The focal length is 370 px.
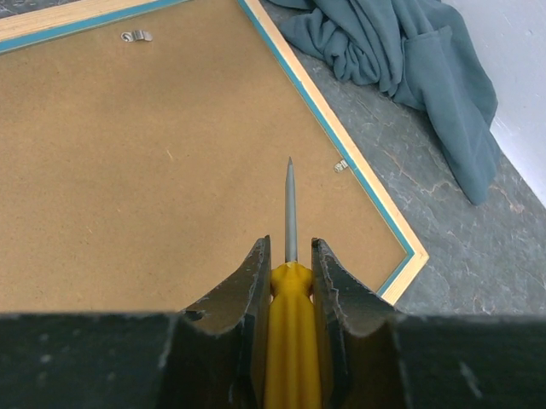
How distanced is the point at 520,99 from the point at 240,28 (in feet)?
1.264

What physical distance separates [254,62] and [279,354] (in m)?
0.290

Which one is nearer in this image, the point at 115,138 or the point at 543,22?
the point at 115,138

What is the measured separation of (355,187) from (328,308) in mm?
286

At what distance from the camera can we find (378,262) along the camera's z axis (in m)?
0.342

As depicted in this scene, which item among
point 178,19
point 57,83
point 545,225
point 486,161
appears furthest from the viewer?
point 545,225

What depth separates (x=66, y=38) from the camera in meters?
0.265

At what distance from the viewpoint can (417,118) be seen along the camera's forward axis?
0.433 m

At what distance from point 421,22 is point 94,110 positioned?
32.2 centimetres

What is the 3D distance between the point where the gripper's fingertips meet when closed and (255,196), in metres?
0.156

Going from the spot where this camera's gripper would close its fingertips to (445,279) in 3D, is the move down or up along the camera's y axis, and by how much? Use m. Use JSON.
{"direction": "down", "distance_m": 0.065}

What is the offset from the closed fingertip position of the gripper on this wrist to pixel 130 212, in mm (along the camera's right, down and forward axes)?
(-105, -12, 110)

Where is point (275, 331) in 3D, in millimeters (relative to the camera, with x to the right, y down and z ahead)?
(1, 35, 101)

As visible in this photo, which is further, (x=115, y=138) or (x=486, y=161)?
(x=486, y=161)

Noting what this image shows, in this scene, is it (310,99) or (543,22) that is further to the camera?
(543,22)

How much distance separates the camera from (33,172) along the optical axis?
0.237 metres

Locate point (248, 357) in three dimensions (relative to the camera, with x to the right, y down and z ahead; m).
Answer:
(-0.004, 0.025, 0.061)

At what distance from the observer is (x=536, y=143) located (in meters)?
0.493

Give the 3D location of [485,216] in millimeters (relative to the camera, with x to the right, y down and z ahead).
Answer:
(269, 16, 448)

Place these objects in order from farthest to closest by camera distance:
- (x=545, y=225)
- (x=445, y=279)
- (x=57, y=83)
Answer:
(x=545, y=225)
(x=445, y=279)
(x=57, y=83)

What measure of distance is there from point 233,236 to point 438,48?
0.296 meters

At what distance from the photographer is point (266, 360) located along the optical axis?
0.297ft

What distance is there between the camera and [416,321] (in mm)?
33

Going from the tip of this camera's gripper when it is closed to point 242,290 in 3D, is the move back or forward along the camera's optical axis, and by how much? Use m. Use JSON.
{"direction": "back", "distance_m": 0.058}

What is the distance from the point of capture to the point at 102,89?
267 mm

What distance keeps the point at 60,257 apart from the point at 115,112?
4.13 inches

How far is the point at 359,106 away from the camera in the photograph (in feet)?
1.289
